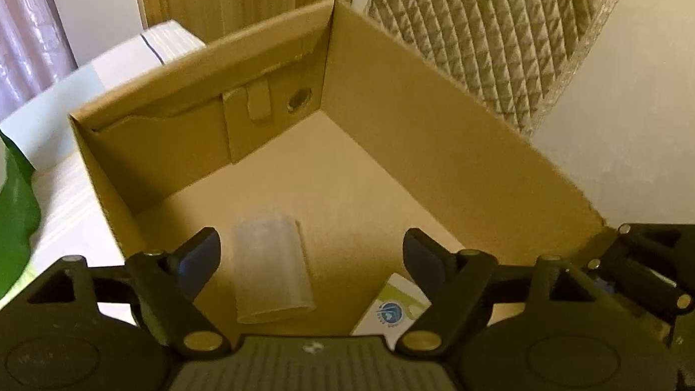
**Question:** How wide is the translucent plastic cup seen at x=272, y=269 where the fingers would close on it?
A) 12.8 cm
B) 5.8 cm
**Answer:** B) 5.8 cm

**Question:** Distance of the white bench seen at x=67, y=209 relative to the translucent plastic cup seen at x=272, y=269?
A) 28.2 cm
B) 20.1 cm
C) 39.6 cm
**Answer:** B) 20.1 cm

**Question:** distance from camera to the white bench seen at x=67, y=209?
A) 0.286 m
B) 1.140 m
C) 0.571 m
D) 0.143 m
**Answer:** A) 0.286 m

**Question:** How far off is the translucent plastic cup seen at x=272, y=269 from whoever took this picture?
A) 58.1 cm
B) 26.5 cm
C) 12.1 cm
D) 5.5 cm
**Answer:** B) 26.5 cm

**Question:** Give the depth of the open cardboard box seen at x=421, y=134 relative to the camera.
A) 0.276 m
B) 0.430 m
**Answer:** A) 0.276 m

